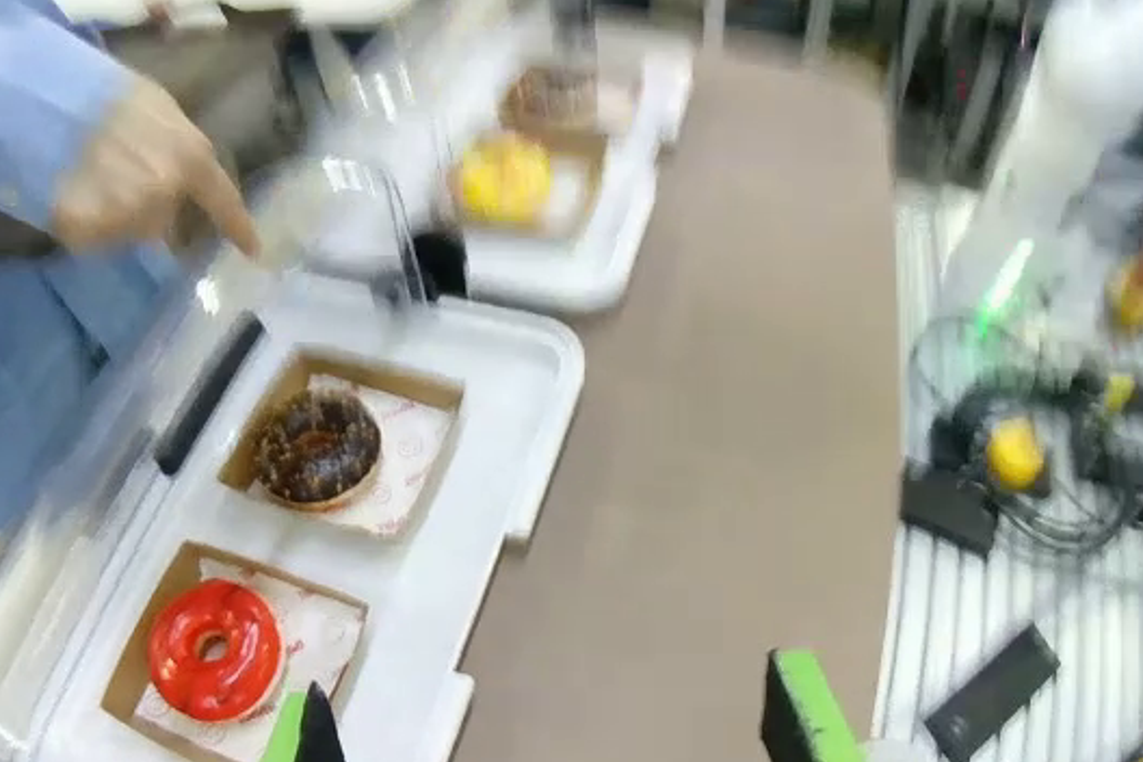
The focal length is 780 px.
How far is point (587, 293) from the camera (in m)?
0.61
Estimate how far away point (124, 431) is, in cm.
37.0
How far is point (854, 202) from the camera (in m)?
0.70
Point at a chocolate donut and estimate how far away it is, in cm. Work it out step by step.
Pixel: (317, 440)
Edge pixels: (261, 484), (369, 412)
Apparent size = √((369 − 261)² + (484 − 412)²) = 130 px
Physical size ≈ 9.2 cm
Distance = focal length × physical size / apparent size = 780 × 9.2 / 130 = 55.2 cm
